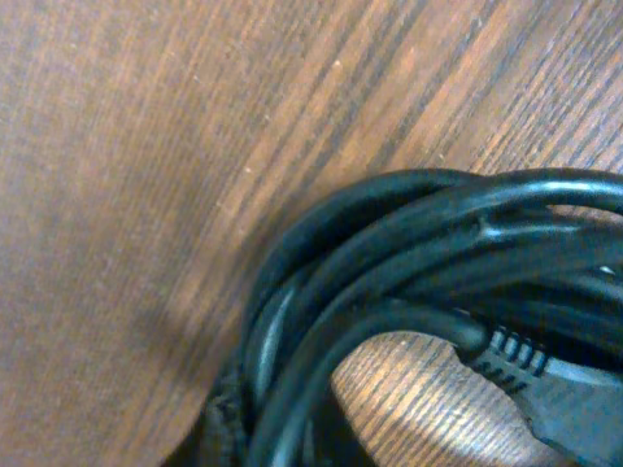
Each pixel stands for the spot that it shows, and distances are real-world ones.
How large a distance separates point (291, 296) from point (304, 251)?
1.0 cm

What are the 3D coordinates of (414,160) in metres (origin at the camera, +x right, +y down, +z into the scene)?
(0.022, -0.016, 0.092)

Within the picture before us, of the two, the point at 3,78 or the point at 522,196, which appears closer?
the point at 522,196

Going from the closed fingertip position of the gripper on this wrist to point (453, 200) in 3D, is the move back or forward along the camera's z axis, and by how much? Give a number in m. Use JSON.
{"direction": "back", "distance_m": 0.017}

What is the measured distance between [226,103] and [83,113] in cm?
4.5

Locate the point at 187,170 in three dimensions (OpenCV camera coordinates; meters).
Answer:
(-0.032, -0.016, 0.107)

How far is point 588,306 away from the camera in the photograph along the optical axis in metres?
0.079

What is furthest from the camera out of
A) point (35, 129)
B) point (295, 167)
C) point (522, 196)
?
point (35, 129)

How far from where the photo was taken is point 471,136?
8.8cm

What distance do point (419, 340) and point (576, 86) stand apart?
5.9cm

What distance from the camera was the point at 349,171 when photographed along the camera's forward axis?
96mm

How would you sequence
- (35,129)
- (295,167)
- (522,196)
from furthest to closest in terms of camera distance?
(35,129) → (295,167) → (522,196)

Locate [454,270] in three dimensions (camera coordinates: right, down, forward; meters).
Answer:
(0.026, 0.007, 0.080)

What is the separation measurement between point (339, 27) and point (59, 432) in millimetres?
151

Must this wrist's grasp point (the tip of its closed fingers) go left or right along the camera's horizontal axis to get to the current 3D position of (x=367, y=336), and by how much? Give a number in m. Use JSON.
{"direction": "right", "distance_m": 0.018}

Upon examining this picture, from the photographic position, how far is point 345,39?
0.092m

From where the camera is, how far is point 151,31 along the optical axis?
0.104 m

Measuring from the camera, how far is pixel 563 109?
8.3cm

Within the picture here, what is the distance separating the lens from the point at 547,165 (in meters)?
0.085

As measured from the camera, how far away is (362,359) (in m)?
0.101

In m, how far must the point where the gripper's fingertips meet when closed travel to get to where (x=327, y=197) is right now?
0.043

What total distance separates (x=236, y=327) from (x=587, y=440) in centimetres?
7.8

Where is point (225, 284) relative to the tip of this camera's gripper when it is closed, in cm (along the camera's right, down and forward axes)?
(-1.5, -2.1, 1.4)

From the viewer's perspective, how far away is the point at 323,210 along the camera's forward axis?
0.090 m

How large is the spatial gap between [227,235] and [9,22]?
92 millimetres

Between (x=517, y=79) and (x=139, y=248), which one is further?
(x=139, y=248)
